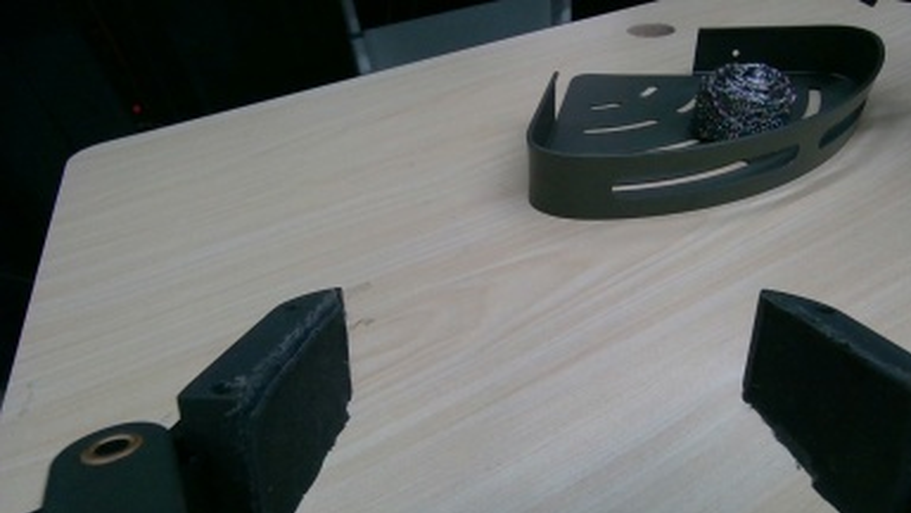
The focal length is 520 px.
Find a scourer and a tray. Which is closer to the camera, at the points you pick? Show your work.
Scourer: at (741, 103), depth ≈ 32.4 cm
Tray: at (665, 195), depth ≈ 29.0 cm
Compare the depths: 29.0 < 32.4
Closer: tray
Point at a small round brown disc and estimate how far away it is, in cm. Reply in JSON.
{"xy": [651, 32], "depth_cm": 52.6}
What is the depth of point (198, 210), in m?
0.344
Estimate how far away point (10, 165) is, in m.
0.995
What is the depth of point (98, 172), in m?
0.400
